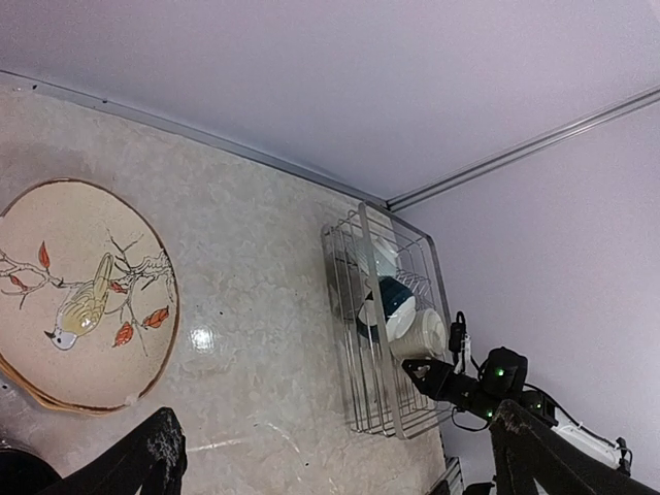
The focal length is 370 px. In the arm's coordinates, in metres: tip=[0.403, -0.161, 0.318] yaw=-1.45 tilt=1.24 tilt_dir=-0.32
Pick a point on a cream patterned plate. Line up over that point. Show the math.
Cream patterned plate: at (90, 294)
Where the gripper would land: (78, 418)
Error right in the picture ≈ -0.026 m (measured parallel to the ground, though from here the point appears right of the landing spot)
Error up in the picture ≈ 0.105 m
Picture right, in the arm's axes = (cos(yaw), sin(yaw)) = (cos(-1.45), sin(-1.45)) = (0.121, -0.993)
Picture up, in the arm's axes = (-sin(yaw), cos(yaw)) = (0.993, 0.121)
Move = error right · picture right + error up · picture up = -0.026 · (0.121, -0.993) + 0.105 · (0.993, 0.121) = (0.101, 0.039) m
New position = tip + move = (0.403, -0.161) + (0.101, 0.039) = (0.504, -0.122) m
Distance to move = √(0.101² + 0.039²) = 0.108 m
Already lined up (within 0.02 m)? 0.108 ≥ 0.02, so no
